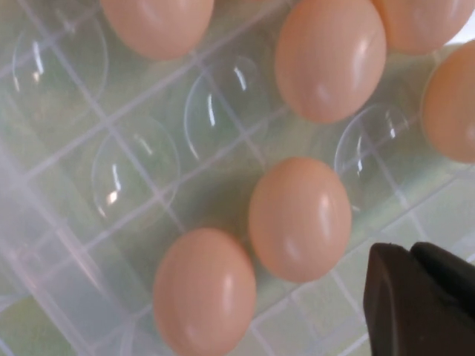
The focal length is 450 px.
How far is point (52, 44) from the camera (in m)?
0.189
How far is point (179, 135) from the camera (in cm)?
20.0
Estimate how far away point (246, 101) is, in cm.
20.1
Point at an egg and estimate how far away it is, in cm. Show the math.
Position in the image: (300, 218)
Edges: (299, 157), (299, 282)
Span in pixels = 282 - 157 = 125 px
Real span ~ 5.0 cm
Depth = focal length * real span / span in pixels = 450 * 5.0 / 125 = 18.0 cm
